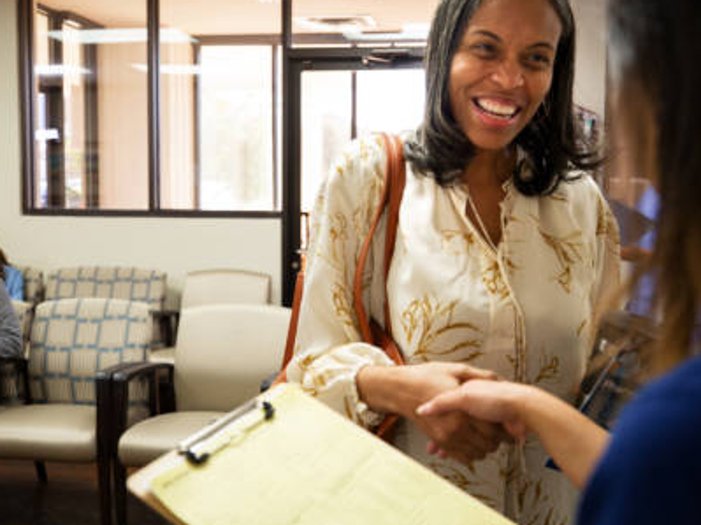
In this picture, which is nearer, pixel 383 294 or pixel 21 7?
pixel 383 294

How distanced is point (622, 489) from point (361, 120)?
507 centimetres

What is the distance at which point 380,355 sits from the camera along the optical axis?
1.08 m

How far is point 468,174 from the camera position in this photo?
1202 mm

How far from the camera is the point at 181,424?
3.16 meters

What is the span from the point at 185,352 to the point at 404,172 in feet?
7.88

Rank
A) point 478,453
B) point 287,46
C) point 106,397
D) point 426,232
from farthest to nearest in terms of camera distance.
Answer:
point 287,46 → point 106,397 → point 426,232 → point 478,453

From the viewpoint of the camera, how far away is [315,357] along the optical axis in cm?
110

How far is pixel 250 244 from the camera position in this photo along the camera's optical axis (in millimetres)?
5494

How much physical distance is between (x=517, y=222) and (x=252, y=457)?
59cm

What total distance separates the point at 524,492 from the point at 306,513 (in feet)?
1.71

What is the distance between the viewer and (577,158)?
1221mm

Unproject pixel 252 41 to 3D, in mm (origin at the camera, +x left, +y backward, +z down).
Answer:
(770, -5538, -1732)

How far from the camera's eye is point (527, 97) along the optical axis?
114 centimetres

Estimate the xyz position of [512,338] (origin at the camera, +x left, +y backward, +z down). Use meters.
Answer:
(-0.25, -1.09, 0.11)

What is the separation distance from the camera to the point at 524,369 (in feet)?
3.63

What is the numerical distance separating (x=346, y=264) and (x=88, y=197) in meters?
5.16

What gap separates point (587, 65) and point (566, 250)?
431 centimetres

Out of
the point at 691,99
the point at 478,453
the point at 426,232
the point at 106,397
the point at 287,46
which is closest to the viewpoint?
the point at 691,99

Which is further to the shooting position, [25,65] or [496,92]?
[25,65]

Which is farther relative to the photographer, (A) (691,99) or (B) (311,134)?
(B) (311,134)

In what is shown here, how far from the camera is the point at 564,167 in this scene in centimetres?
120

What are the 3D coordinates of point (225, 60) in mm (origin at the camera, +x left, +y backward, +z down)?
(984, -5589, -1594)
